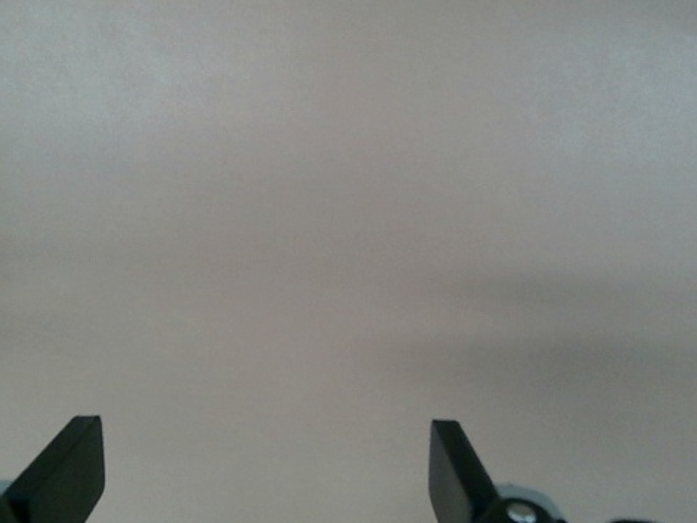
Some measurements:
(1) How far back from the lens is the point at 509,5?
(a) 53.9 cm (b) 114.2 cm
Solution: (a) 53.9 cm
(2) i need the depth for the point at 364,0
(a) 34.0 cm (b) 21.7 cm (c) 53.3 cm (d) 83.6 cm
Solution: (c) 53.3 cm
(3) Hey, which is nearer the camera, the point at 565,460 or the point at 109,52?
(a) the point at 109,52 (b) the point at 565,460
Solution: (a) the point at 109,52
